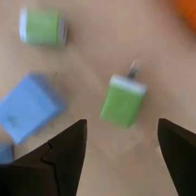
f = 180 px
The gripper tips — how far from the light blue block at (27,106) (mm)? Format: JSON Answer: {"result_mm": 97}
